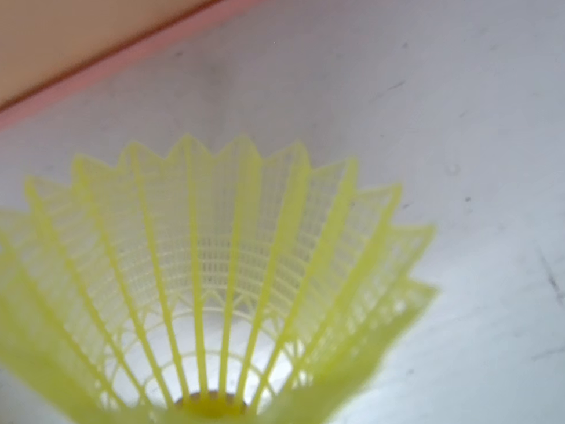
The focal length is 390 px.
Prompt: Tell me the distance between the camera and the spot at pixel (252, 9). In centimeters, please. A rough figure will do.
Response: 11 centimetres.

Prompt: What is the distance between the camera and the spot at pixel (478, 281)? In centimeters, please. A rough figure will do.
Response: 13 centimetres.

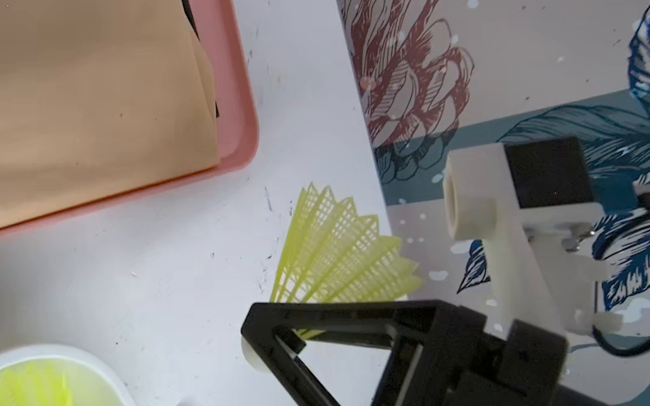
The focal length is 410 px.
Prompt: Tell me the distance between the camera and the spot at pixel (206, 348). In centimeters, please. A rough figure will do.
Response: 29 centimetres.

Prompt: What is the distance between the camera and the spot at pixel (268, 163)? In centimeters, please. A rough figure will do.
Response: 38 centimetres.

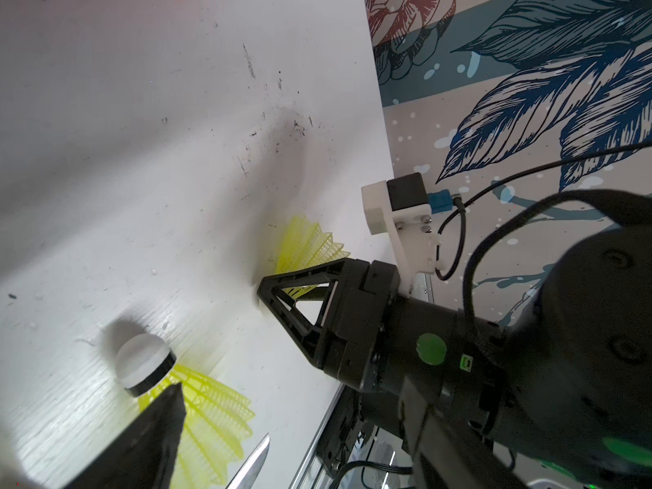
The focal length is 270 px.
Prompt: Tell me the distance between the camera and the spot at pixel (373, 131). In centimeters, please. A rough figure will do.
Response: 38 centimetres.

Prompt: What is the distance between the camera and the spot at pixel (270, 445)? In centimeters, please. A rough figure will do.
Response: 25 centimetres.

